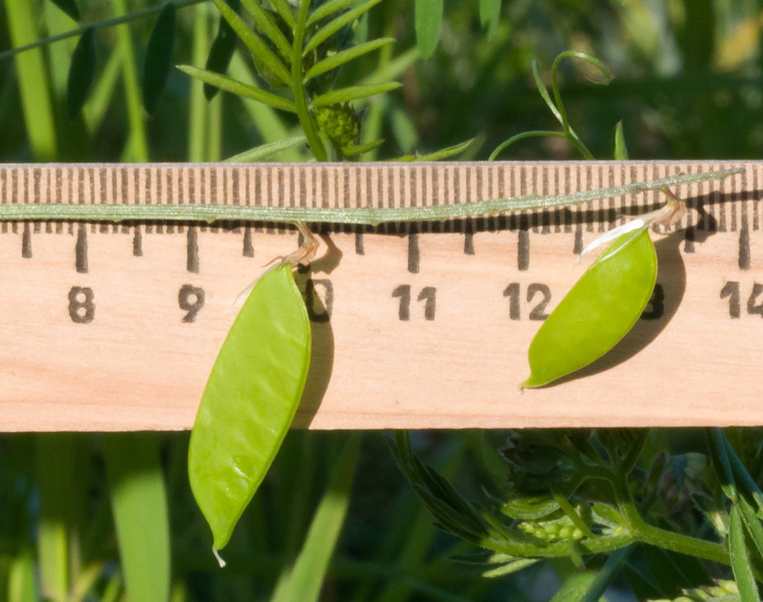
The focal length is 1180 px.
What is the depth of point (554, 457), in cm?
11.7
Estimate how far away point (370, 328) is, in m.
0.11
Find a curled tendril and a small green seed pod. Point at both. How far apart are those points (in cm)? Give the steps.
Curled tendril: at (559, 104), depth ≈ 11.3 cm
Small green seed pod: at (596, 309), depth ≈ 10.6 cm
Difference in the image plane ≈ 2.0 cm
Depth difference = 11.3 − 10.6 = 0.7 cm
Distance = √(difference in the image plane² + depth difference²) = √(2.0² + 0.7²) = 2.1 cm
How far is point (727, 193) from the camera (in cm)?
11.4
